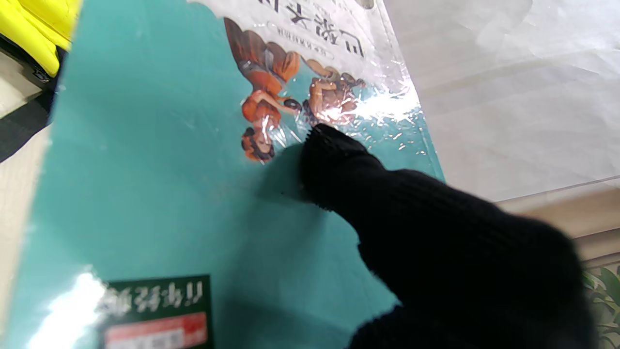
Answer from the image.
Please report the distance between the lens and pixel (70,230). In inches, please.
Close to 2.4 inches.
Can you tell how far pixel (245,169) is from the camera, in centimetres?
Maybe 9.5 centimetres.
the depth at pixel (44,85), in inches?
9.7 inches, roughly.
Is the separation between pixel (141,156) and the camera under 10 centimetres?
Yes
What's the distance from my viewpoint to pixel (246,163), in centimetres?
Roughly 9.5 centimetres from the viewpoint.
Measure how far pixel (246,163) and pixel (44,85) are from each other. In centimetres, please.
About 28.0 centimetres apart.
